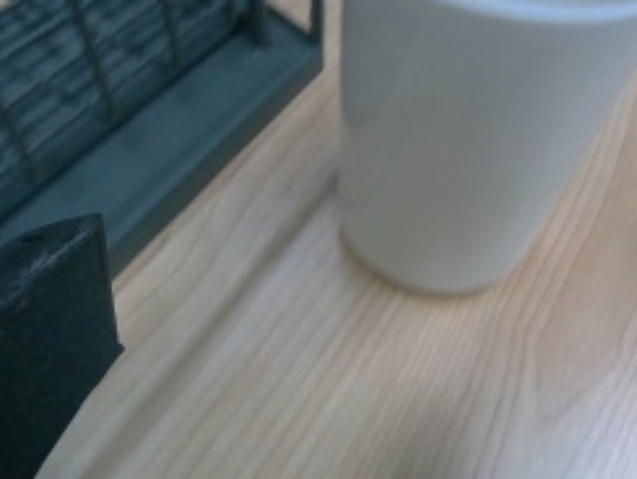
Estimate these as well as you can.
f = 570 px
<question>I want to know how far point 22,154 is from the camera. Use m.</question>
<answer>About 0.166 m</answer>
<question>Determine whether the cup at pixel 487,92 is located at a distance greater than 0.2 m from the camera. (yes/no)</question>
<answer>No</answer>
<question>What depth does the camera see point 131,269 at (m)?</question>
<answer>About 0.185 m</answer>
